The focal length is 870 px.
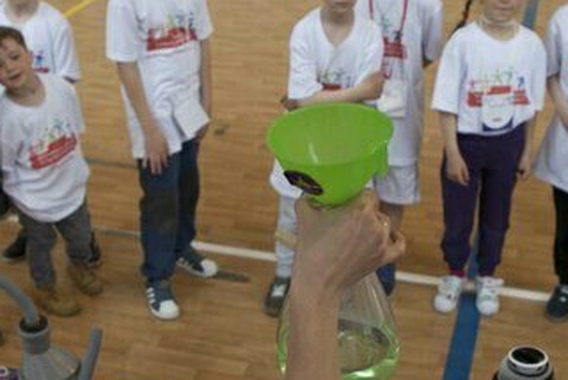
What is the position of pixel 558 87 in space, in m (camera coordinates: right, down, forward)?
(1.20, -0.44, 3.86)

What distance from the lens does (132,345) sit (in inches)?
158

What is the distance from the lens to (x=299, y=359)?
1.17 m

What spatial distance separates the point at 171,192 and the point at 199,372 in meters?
0.85

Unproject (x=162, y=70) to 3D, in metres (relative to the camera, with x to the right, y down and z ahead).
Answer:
(-0.55, -0.53, 3.92)

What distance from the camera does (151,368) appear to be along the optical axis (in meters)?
3.86

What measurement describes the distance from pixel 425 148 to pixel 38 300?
274cm

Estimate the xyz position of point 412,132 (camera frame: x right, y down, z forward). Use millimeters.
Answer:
(585, -259, 3981)

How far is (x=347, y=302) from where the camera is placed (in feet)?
6.20

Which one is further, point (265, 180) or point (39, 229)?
point (265, 180)

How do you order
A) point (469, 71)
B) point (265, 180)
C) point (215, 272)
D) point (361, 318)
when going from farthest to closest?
point (265, 180) > point (215, 272) > point (469, 71) > point (361, 318)

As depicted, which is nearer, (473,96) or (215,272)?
(473,96)

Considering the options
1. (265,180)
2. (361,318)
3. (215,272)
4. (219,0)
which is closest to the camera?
(361,318)

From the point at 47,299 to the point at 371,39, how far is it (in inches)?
78.9

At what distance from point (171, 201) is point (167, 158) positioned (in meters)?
0.23

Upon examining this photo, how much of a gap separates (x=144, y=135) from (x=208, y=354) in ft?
3.41

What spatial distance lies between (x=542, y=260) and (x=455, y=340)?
0.90 m

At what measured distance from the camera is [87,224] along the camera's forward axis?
4.24m

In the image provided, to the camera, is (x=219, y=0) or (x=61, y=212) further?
(x=219, y=0)

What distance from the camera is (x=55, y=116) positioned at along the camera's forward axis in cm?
395

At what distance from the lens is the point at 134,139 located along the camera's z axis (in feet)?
13.0

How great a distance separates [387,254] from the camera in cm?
124

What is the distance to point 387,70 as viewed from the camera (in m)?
3.95
